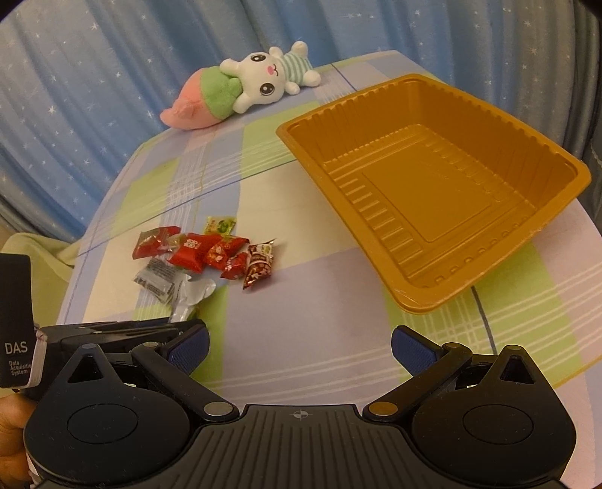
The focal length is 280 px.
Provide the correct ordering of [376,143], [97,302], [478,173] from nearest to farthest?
[478,173] → [376,143] → [97,302]

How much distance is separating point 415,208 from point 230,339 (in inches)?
8.40

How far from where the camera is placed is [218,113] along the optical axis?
1.660ft

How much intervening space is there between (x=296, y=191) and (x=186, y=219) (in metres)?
0.17

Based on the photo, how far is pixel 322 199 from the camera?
0.30 metres

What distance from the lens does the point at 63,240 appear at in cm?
103.6

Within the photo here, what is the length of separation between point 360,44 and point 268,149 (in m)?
0.48

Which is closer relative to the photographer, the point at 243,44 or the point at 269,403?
the point at 269,403

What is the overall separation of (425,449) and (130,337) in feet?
0.55

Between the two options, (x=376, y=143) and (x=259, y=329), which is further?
(x=376, y=143)

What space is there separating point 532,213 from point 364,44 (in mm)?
644

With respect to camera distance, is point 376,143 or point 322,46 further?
point 322,46

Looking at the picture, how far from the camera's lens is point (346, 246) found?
0.848 feet

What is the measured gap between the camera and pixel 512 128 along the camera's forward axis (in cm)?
19.1

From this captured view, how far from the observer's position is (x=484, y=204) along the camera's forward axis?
227mm

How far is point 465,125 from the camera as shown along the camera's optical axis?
25.2 cm

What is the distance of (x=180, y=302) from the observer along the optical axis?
0.26 meters

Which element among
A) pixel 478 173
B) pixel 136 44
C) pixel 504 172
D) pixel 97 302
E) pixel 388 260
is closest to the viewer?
pixel 388 260

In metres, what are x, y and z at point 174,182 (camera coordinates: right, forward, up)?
(-0.226, 0.461, 0.139)

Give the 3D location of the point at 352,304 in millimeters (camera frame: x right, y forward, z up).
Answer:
(43, 224, -35)

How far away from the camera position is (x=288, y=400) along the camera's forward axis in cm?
19.6

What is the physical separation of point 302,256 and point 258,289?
0.05 metres

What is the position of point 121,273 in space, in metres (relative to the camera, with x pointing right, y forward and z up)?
(-0.272, 0.370, -0.020)
